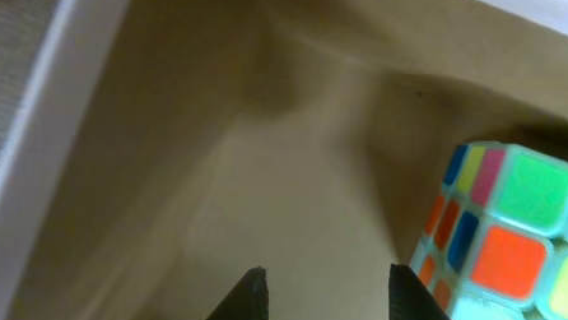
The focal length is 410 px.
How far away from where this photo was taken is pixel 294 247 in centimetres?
16.5

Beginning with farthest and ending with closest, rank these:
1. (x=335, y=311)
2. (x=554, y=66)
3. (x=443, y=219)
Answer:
(x=335, y=311) > (x=443, y=219) > (x=554, y=66)

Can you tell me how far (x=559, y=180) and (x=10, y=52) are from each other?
0.681 feet

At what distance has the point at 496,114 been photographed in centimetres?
14.4

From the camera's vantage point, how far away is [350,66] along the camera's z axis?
157mm

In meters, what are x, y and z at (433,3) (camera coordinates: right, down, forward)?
(0.027, -0.028, 0.071)

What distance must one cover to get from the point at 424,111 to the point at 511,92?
0.047 meters

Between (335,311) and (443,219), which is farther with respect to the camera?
(335,311)

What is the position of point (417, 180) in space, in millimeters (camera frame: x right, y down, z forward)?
(51, 8, 156)

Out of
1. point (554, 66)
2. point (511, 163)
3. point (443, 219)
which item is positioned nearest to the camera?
point (554, 66)

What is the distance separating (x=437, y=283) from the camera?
115mm

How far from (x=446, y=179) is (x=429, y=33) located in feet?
0.242

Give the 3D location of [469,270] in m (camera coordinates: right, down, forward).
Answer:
(0.046, 0.027, 0.099)

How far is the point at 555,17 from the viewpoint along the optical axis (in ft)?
0.189

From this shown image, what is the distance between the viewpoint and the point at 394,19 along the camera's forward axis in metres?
0.091

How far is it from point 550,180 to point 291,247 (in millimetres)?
98

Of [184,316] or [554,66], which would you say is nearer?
[554,66]

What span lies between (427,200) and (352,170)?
0.031 metres

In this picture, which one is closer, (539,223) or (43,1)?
(539,223)

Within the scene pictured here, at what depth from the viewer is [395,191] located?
15.7 cm

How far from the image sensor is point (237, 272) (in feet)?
0.557

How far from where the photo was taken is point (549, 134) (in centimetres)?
13.9

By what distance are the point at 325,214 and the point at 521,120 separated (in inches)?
3.12
